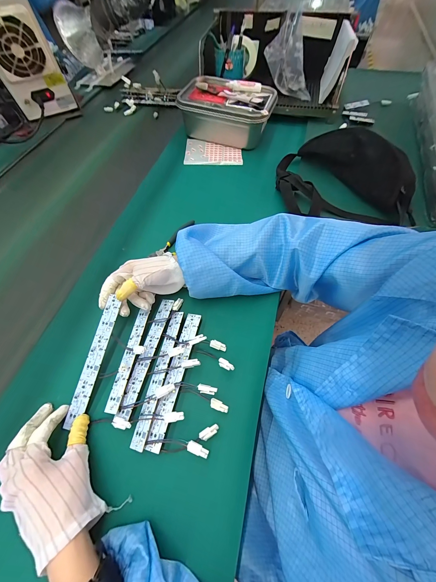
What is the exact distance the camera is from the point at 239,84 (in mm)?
597

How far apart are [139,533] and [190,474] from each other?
0.070 m

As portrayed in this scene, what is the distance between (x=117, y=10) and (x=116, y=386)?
1.123 m

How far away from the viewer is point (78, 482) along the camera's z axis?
0.840 feet

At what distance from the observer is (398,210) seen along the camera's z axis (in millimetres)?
463

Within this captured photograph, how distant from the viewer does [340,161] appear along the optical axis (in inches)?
20.62

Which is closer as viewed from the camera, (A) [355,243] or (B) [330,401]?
(B) [330,401]

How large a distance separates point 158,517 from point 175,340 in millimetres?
206

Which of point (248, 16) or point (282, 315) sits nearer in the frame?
point (248, 16)

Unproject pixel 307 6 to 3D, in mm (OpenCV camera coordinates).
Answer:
(383, -1222, 984)

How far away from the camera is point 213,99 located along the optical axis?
0.577 meters

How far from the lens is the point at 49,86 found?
67.0 centimetres

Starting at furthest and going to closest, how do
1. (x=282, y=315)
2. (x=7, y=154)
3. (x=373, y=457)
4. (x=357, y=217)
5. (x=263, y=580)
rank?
(x=282, y=315)
(x=7, y=154)
(x=357, y=217)
(x=263, y=580)
(x=373, y=457)

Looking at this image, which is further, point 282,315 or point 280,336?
point 282,315

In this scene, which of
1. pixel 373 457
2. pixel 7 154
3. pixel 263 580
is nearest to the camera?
pixel 373 457

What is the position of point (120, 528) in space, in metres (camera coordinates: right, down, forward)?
(-0.108, 0.263, 0.254)

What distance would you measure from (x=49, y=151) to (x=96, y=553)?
0.935 metres

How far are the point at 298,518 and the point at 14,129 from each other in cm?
112.3

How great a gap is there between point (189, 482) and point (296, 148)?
0.803 metres

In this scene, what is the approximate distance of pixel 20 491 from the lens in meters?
0.238

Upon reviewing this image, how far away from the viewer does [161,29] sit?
1.190m

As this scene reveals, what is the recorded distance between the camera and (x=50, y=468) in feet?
0.834

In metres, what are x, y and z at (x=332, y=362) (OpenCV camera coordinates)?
(0.125, 0.079, 0.252)
